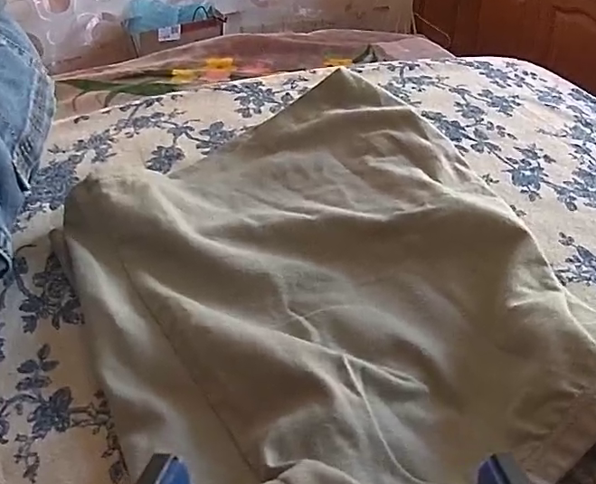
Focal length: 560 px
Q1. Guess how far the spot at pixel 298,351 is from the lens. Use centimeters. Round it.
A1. Roughly 18 cm

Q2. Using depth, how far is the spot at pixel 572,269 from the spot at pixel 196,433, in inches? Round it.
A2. Roughly 8 in

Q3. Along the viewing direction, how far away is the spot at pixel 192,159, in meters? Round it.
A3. Roughly 0.35 m

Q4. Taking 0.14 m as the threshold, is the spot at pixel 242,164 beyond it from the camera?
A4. Yes

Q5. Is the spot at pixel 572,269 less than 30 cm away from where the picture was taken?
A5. Yes

